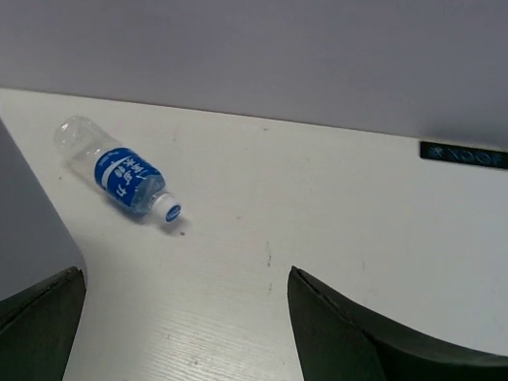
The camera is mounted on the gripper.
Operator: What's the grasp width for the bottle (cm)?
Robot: The estimated width of the bottle is 5.9 cm.
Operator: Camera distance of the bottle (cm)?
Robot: In this image, the depth of the bottle is roughly 46.3 cm.
